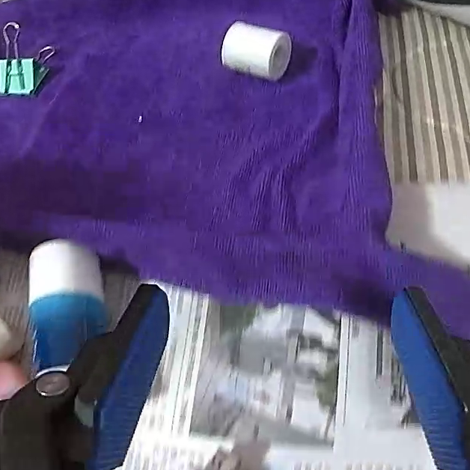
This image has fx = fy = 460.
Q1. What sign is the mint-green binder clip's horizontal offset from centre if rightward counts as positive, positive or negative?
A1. negative

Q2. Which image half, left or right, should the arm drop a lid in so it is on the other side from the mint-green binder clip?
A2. right

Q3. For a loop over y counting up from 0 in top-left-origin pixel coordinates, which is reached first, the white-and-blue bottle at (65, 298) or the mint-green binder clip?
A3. the mint-green binder clip

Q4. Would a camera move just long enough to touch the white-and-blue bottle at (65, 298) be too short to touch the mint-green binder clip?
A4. yes

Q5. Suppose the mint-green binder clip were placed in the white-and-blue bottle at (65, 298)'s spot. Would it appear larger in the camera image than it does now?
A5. yes

